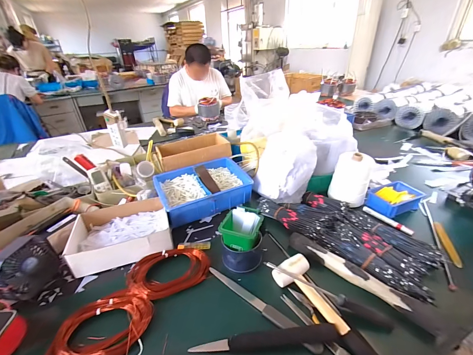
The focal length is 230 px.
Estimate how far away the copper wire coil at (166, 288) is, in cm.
55.7
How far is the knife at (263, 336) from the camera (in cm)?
42.6
